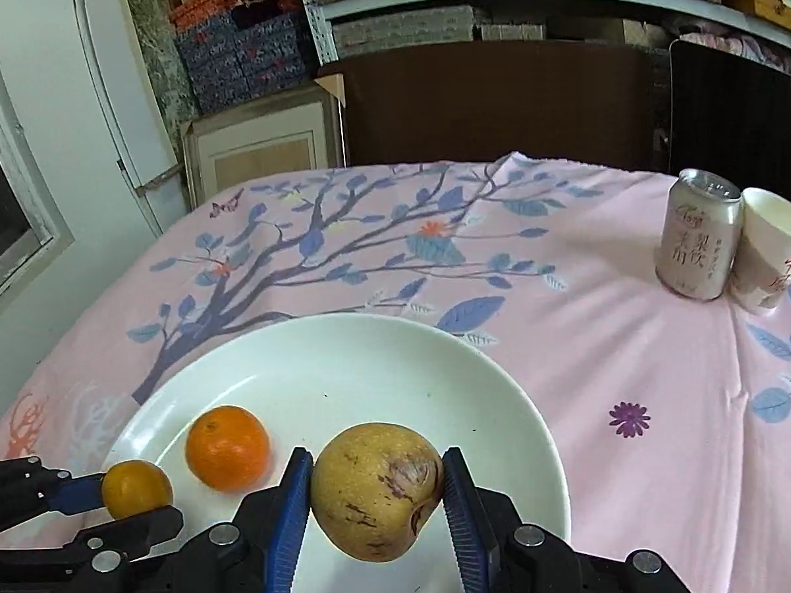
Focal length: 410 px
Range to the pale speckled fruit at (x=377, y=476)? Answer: 10.3cm
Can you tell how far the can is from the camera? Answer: 20.2cm
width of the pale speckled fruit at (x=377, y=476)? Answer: 3.5cm
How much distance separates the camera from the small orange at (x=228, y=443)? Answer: 19.2cm
